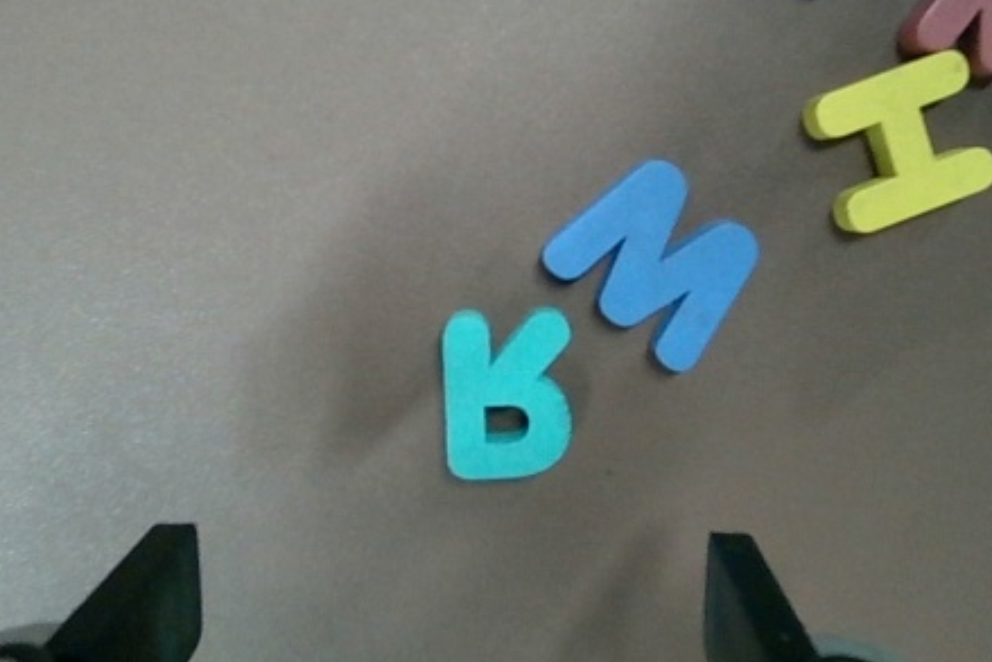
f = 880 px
Question: If you removed whichever of the blue m-shaped letter at <694, 279> or the teal letter at <480, 382> is further left in the image, which would remain?
Answer: The blue m-shaped letter

Question: If the teal letter at <480, 382> were turned to face away from the blue m-shaped letter at <694, 279>, which way would it face in the image, left or right?
Answer: Left

